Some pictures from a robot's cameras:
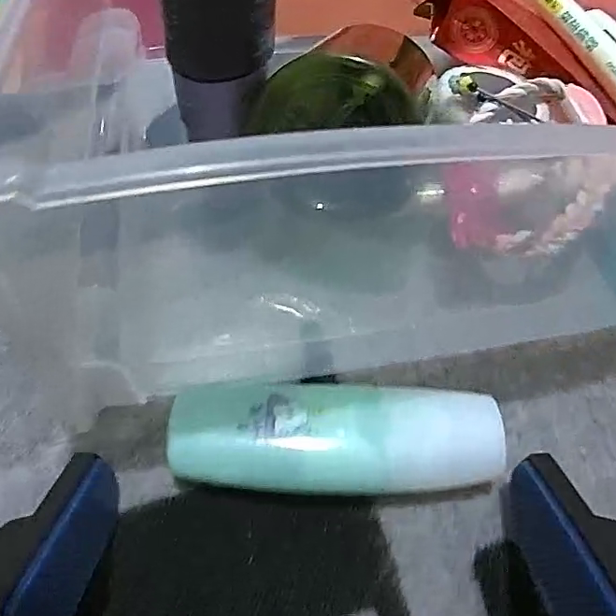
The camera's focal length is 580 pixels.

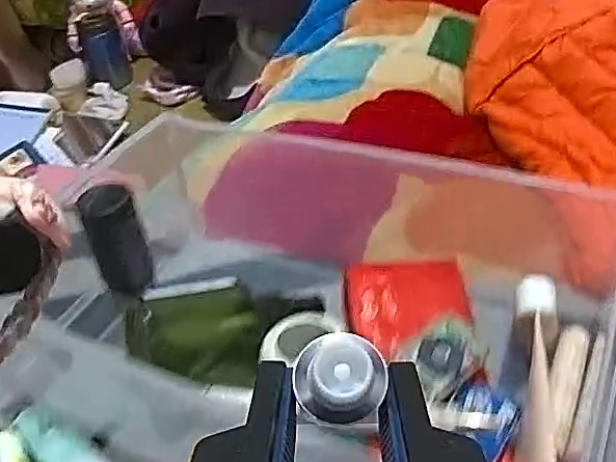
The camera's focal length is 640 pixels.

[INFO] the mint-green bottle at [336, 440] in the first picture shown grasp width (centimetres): 2.3
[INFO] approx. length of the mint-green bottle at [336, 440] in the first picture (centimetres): 7.0
